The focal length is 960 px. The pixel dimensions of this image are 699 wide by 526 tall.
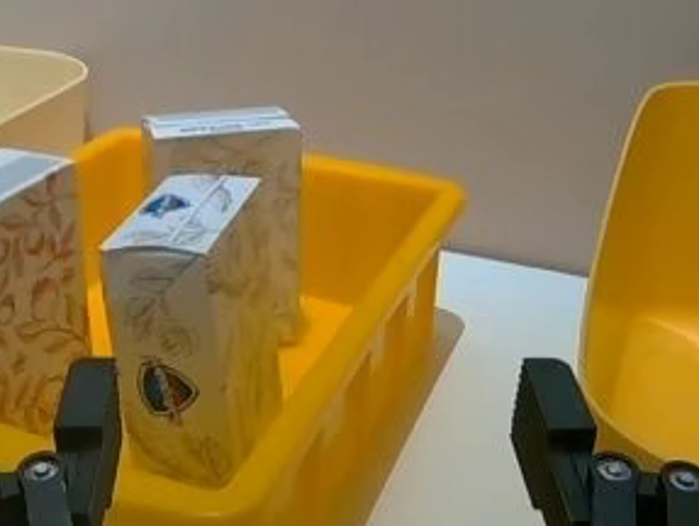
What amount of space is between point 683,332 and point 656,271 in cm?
3.2

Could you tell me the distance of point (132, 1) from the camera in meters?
0.54

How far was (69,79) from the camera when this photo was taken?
0.56 m

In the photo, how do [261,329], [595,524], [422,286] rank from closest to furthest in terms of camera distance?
[595,524]
[261,329]
[422,286]

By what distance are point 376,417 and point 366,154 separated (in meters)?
0.20

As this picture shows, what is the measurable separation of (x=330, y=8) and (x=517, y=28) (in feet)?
0.32

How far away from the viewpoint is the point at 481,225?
1.736ft

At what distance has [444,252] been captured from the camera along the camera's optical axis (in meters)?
0.54

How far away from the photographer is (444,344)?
444 millimetres

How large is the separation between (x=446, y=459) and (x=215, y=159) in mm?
146

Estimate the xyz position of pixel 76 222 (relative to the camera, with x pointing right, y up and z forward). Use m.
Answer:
(-0.101, 0.015, 0.347)

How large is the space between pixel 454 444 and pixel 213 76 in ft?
0.88

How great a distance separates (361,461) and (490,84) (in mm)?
221

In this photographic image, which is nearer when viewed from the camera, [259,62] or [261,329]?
[261,329]

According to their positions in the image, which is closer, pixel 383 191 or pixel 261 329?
pixel 261 329

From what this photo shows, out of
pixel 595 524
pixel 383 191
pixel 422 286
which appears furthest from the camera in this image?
pixel 383 191

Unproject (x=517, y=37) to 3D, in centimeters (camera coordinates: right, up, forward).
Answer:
(8.3, 11.3, 48.0)

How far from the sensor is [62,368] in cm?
35.5

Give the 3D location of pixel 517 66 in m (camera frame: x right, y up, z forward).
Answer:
(0.084, 0.099, 0.487)

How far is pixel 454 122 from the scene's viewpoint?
51.0cm

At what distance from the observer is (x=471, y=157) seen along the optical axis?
0.52 m

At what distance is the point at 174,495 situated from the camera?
0.768ft
